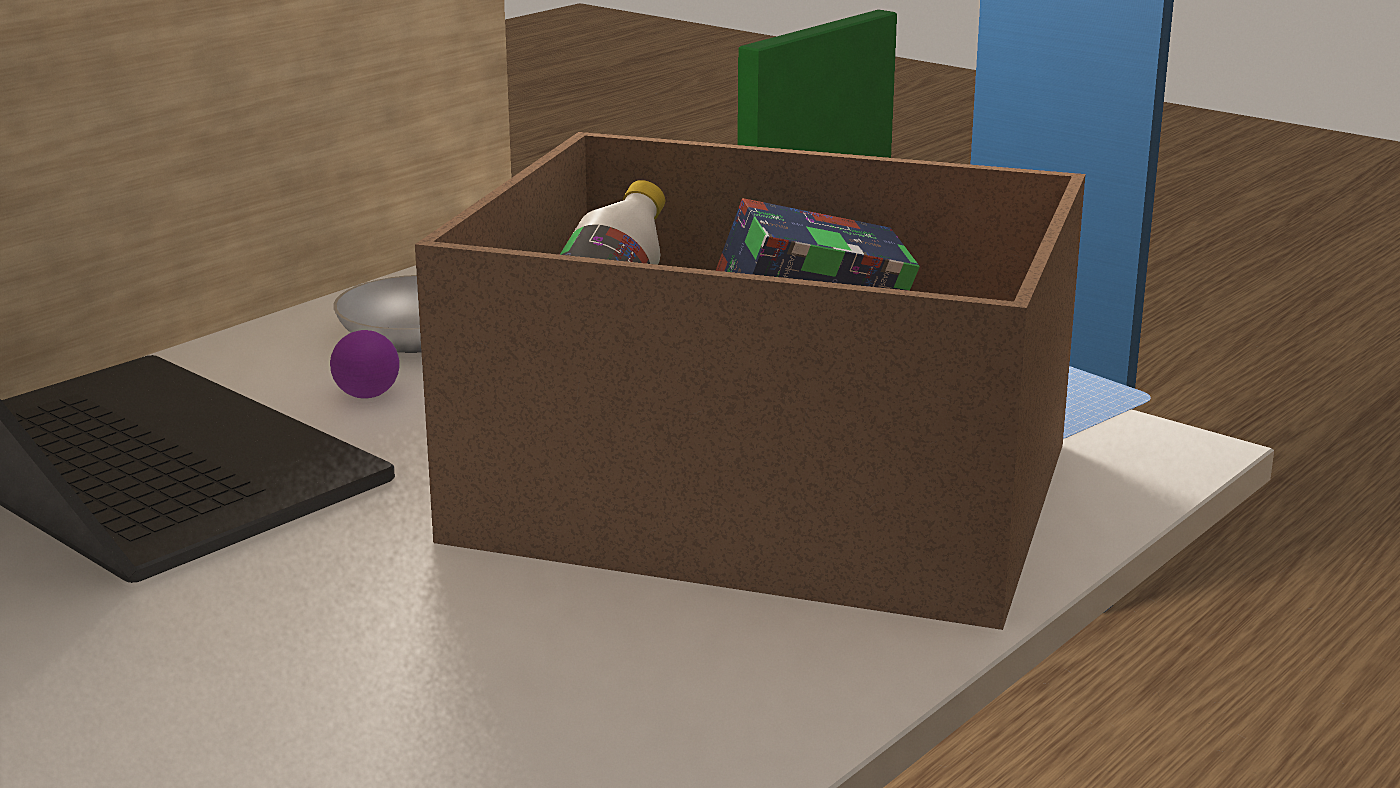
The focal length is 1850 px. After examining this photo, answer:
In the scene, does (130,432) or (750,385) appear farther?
(130,432)

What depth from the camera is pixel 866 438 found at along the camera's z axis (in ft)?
3.825

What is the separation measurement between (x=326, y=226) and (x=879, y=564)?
774mm

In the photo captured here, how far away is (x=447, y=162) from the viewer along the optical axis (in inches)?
72.91

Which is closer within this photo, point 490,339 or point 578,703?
point 578,703

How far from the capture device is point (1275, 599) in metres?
3.042

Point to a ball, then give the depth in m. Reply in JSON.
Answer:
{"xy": [364, 364], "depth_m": 1.504}

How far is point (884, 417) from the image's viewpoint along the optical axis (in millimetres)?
1157

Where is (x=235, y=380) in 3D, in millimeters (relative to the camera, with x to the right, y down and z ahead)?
(-395, -11, 1574)

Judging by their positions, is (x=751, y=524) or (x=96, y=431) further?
(x=96, y=431)

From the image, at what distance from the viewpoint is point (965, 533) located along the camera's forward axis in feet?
3.837

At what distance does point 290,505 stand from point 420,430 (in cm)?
17.5

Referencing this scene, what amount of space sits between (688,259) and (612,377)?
0.966 ft

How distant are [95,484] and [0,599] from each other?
15.0 cm

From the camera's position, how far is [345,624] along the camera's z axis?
119.4 cm

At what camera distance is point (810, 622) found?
1.197 metres

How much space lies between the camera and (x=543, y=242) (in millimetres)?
1407

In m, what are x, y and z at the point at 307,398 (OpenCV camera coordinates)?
(-0.326, 0.004, 1.538)
